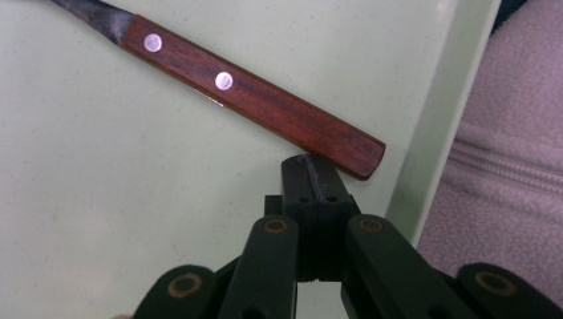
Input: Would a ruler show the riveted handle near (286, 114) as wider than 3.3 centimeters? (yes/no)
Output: no
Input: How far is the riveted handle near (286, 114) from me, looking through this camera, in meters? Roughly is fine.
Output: 0.11 meters
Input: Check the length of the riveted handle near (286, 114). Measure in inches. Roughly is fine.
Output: 4 inches
